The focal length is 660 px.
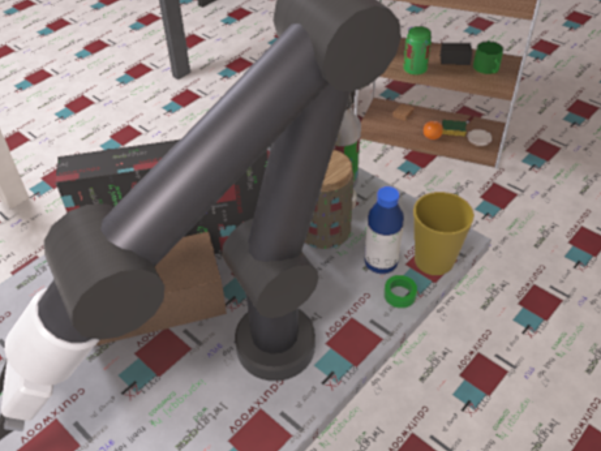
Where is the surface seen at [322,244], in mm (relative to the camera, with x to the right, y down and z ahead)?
(35, 30, 1059)

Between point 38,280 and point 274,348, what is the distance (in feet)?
1.354

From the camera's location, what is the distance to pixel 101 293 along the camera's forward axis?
559mm

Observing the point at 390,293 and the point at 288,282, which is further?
the point at 390,293

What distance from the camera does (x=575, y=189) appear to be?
2366 millimetres

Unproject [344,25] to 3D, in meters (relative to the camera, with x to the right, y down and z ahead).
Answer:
(0.038, -0.173, 0.570)

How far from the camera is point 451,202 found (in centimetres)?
100.9

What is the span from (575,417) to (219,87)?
6.033 ft

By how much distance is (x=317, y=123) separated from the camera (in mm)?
656

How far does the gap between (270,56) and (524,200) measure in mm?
1913

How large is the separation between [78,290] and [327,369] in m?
0.459

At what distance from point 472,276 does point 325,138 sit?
1546 mm

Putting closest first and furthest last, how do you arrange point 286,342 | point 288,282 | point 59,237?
point 59,237 < point 288,282 < point 286,342

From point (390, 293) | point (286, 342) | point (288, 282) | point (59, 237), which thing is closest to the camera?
point (59, 237)

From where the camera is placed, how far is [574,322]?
199.2cm

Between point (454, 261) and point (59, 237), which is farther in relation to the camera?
point (454, 261)

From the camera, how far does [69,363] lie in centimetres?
63.5

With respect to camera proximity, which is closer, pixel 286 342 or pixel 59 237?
pixel 59 237

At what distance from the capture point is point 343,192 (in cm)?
98.7

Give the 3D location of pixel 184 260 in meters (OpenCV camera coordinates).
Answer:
(-0.168, 0.050, 0.956)

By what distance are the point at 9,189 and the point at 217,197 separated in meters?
1.938

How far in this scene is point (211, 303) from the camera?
96.1cm

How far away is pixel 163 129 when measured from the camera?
2638mm
